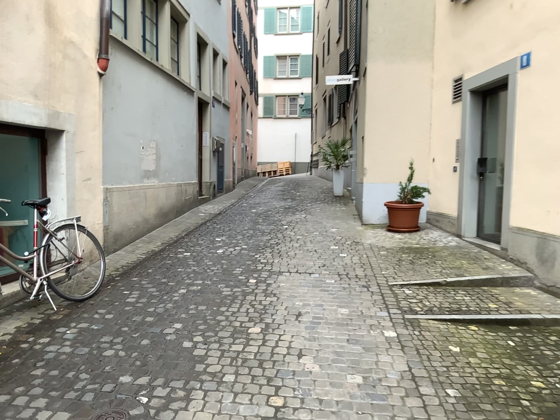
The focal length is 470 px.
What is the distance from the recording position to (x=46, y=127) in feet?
14.1

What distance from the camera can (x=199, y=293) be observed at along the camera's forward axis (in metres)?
4.36

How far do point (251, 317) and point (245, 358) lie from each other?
717 mm

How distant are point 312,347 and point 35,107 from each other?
3166 mm

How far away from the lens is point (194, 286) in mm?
4566

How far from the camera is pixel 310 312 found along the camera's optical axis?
386 cm

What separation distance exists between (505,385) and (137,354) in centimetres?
233

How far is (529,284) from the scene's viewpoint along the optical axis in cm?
474

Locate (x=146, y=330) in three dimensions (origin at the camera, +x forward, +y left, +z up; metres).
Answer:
(3.49, 0.97, -0.90)

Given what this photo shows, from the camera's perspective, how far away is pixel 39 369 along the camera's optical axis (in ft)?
9.37

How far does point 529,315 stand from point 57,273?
4.00 m

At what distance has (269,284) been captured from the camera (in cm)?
462

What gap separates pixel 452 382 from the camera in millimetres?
2809

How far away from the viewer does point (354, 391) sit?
8.77 ft

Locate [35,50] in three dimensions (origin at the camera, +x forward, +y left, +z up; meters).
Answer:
(4.11, 2.12, 1.41)

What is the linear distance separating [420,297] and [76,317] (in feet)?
9.76

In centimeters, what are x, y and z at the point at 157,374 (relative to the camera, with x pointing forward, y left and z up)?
(285, 72, -100)
